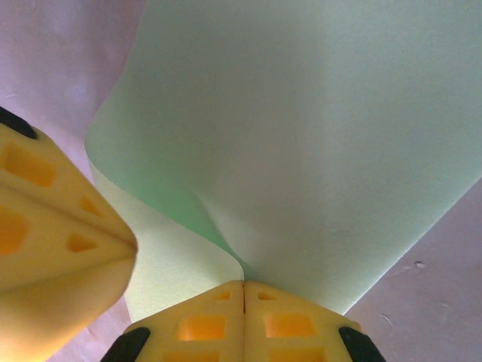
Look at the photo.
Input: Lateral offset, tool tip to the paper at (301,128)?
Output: 15 millimeters to the right.
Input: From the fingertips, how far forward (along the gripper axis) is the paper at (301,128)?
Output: 6 millimeters.
